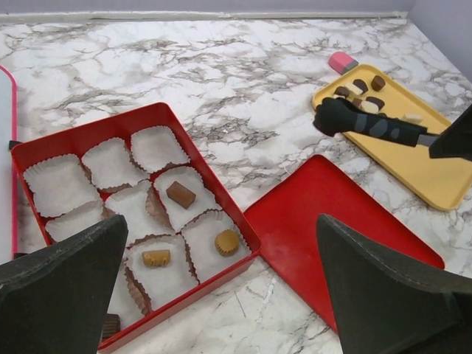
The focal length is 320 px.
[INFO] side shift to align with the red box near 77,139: Left 19.5 centimetres.
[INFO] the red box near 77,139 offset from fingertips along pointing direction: 22.4 centimetres.
